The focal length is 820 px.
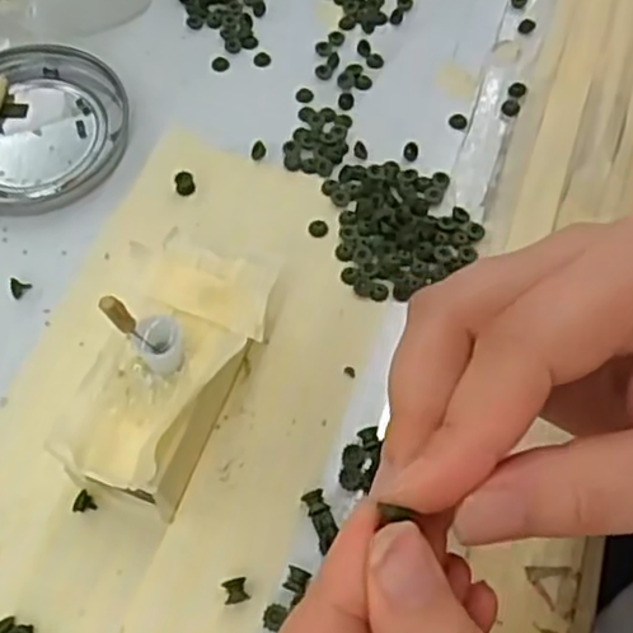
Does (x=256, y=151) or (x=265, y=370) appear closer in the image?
(x=265, y=370)

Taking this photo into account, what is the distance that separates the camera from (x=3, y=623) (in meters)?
0.244

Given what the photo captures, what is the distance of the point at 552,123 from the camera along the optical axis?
1.061 ft

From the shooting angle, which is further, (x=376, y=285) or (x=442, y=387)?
(x=376, y=285)

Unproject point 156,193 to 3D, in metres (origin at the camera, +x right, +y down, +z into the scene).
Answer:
(-0.062, -0.047, 0.314)

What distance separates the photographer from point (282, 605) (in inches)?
9.70

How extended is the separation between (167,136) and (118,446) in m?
0.141

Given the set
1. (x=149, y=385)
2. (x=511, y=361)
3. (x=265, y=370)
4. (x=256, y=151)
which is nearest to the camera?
(x=511, y=361)

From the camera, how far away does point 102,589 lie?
25.1 centimetres

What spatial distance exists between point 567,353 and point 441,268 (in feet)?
0.427

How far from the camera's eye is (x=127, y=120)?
0.328 m

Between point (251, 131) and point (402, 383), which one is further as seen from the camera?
point (251, 131)

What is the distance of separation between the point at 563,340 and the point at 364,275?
0.131 m

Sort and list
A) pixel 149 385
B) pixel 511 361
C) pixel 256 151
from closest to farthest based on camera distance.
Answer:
pixel 511 361 < pixel 149 385 < pixel 256 151

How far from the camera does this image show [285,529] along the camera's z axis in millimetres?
259

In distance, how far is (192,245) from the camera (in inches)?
10.56

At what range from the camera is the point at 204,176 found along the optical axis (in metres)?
0.318

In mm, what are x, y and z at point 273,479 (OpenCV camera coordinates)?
(-14, 53, 266)

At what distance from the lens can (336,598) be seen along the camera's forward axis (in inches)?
6.37

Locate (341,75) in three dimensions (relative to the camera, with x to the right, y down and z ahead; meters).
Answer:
(0.010, -0.100, 0.339)

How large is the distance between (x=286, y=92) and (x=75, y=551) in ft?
0.642

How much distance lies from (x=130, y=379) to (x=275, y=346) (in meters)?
0.059

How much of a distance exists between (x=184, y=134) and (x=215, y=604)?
179 millimetres
